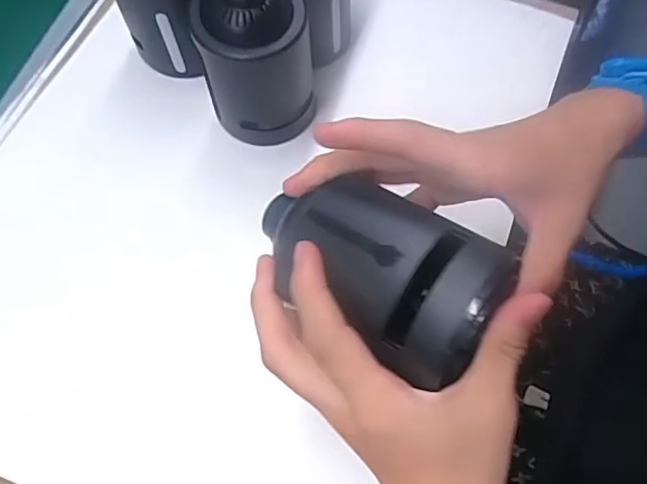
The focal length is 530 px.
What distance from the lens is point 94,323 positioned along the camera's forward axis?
398mm

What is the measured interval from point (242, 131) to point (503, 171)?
0.234m

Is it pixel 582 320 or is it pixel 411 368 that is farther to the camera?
pixel 582 320

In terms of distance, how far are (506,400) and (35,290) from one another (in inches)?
13.47

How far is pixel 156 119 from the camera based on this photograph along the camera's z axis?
458mm

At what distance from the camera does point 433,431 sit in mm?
211

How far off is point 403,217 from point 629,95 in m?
0.140

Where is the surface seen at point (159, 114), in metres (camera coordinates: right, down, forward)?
(-0.132, -0.103, 0.457)

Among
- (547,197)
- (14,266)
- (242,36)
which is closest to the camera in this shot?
(547,197)

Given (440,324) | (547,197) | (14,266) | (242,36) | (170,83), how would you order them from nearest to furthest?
(440,324), (547,197), (242,36), (14,266), (170,83)

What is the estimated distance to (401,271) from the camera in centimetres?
21.5

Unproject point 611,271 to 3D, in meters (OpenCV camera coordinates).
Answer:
(0.241, 0.024, 0.419)

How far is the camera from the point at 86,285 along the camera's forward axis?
1.357ft

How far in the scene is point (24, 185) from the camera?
0.433 meters

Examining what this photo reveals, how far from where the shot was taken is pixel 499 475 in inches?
8.38

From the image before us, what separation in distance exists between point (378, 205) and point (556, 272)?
0.289ft

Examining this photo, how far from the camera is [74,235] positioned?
432 mm

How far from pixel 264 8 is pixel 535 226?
21.5 cm

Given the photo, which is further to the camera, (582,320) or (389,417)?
(582,320)

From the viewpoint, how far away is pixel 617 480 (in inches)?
12.94

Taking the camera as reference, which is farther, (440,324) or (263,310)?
(263,310)

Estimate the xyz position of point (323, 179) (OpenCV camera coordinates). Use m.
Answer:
(0.001, -0.031, 0.266)

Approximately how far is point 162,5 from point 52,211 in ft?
0.584
